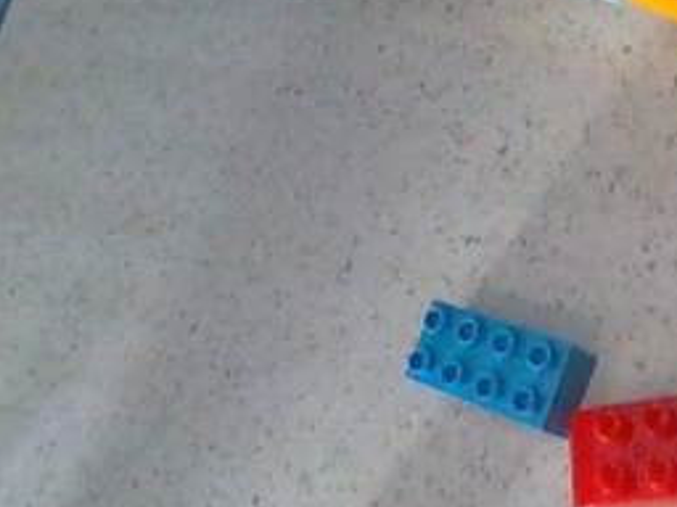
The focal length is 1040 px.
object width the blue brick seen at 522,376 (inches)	1.2
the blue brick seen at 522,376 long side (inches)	2.6
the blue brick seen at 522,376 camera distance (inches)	14.0
